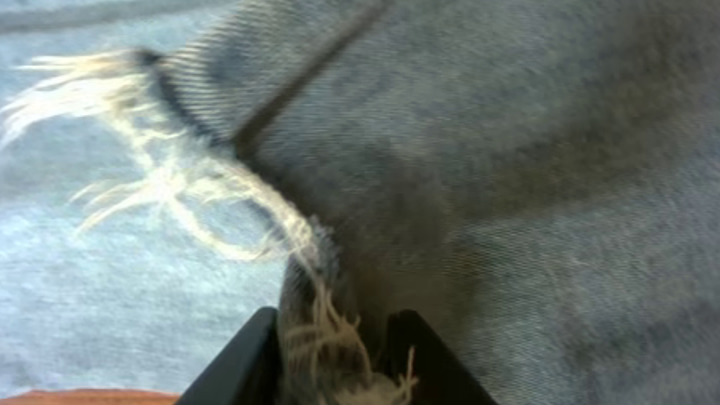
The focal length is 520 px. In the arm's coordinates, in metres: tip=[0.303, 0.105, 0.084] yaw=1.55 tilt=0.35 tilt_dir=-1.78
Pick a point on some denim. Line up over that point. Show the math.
Denim: at (469, 36)
Spot straight below the gripper: (419, 176)
Error right in the picture ≈ 0.010 m
Error up in the picture ≈ 0.043 m
Picture right, in the arm's axes = (cos(yaw), sin(yaw)) = (cos(1.55), sin(1.55)) = (0.021, 1.000)
Picture up, in the arm's axes = (-sin(yaw), cos(yaw)) = (-1.000, 0.021)
Move = error right × picture right + error up × picture up = 0.010 × (0.021, 1.000) + 0.043 × (-1.000, 0.021) = (-0.043, 0.011) m
Target = tip + move = (0.303, 0.105) + (-0.043, 0.011) = (0.260, 0.116) m
Length of the move = √((-0.043)² + 0.011²) = 0.044 m
Lined up before the move (within 0.02 m)? 0.044 ≥ 0.02, so no
